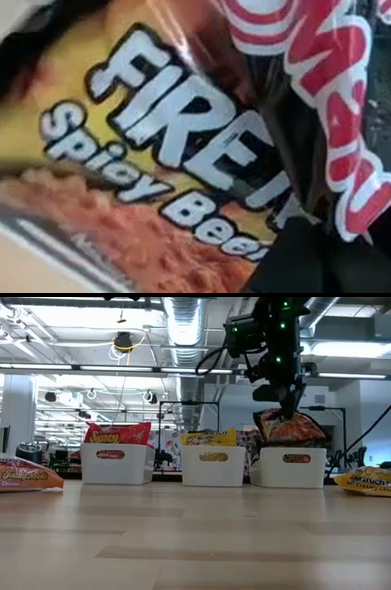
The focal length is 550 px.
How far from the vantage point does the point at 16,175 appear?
0.452 ft

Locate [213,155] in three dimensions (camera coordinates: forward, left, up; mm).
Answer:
(120, -4, -2)

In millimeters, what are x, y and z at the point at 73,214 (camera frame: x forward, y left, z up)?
(140, 30, -17)

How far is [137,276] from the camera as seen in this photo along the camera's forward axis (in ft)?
0.481

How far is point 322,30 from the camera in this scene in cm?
9.2

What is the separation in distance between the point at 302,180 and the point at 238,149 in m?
0.023

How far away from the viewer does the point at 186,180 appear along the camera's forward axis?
0.411 feet

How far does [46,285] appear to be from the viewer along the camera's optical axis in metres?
0.238

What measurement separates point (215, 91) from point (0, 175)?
6.1cm

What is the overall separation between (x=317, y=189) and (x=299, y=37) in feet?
0.088

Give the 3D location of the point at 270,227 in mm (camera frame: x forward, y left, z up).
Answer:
(126, -18, -19)

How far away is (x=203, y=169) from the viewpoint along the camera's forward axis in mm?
122

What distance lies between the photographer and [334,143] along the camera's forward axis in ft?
0.301

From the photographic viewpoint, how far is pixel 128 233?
0.455ft

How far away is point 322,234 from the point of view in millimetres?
94
